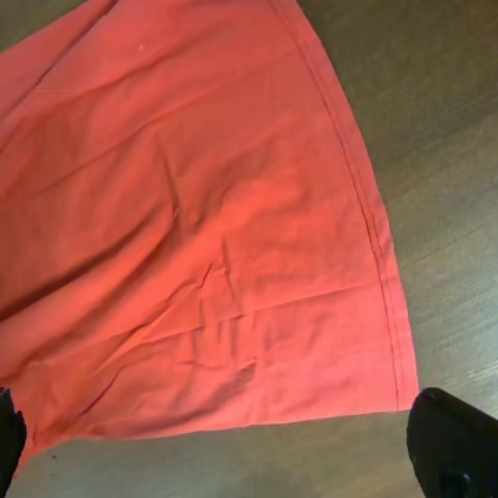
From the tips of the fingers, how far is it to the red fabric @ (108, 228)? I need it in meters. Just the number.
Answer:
0.382
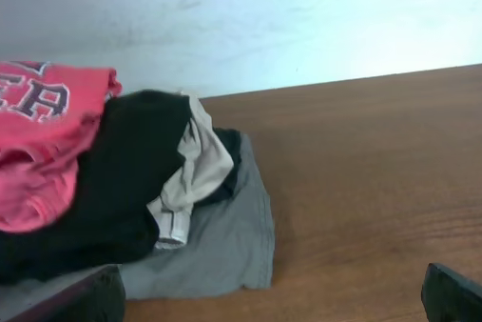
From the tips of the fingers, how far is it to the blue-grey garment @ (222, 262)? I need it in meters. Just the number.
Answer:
0.193
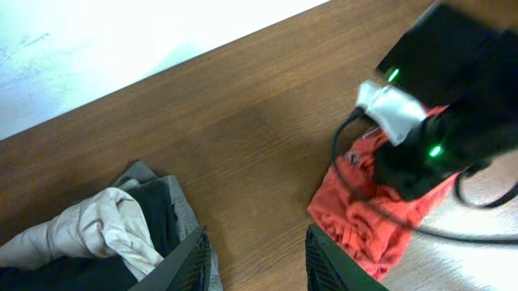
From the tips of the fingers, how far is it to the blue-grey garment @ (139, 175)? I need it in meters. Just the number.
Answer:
0.423
